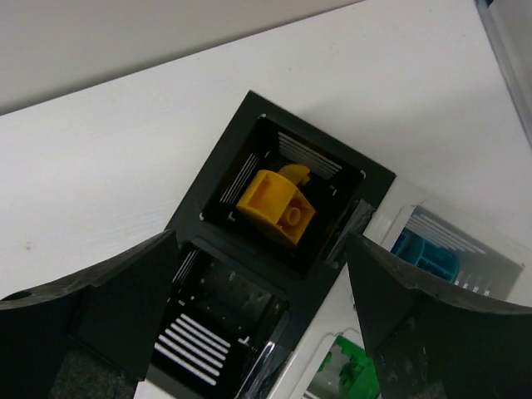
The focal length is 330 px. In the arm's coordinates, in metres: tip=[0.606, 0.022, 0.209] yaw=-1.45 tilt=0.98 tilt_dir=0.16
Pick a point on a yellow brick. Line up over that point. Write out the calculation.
Yellow brick: pixel (277, 204)
Going straight down, the gripper lands at: (272, 237)
Error right in the picture ~ 0.005 m
Error up in the picture ~ 0.022 m
Picture right, in the arm's axes = (cos(yaw), sin(yaw)) = (cos(-1.45), sin(-1.45)) = (0.121, -0.993)
Picture up, in the arm's axes = (-sin(yaw), cos(yaw)) = (0.993, 0.121)
Move = error right * picture right + error up * picture up = 0.005 * (0.121, -0.993) + 0.022 * (0.993, 0.121) = (0.022, -0.002) m
Goal = tip + move = (0.606, 0.022) + (0.022, -0.002) = (0.628, 0.020) m
Distance to move = sqrt(0.022**2 + (-0.002)**2) = 0.022 m
Lined up already (within 0.02 m)? 0.022 >= 0.02, so no
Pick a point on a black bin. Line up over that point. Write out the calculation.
Black bin: pixel (324, 145)
Going straight down, the gripper lands at: (272, 237)
Error right in the picture ~ 0.034 m
Error up in the picture ~ 0.057 m
Picture right, in the arm's axes = (cos(yaw), sin(yaw)) = (cos(-1.45), sin(-1.45)) = (0.121, -0.993)
Picture up, in the arm's axes = (-sin(yaw), cos(yaw)) = (0.993, 0.121)
Move = error right * picture right + error up * picture up = 0.034 * (0.121, -0.993) + 0.057 * (0.993, 0.121) = (0.061, -0.027) m
Goal = tip + move = (0.606, 0.022) + (0.061, -0.027) = (0.667, -0.005) m
Distance to move = sqrt(0.061**2 + (-0.027)**2) = 0.067 m
Lined up already (within 0.02 m)? 0.067 >= 0.02, so no
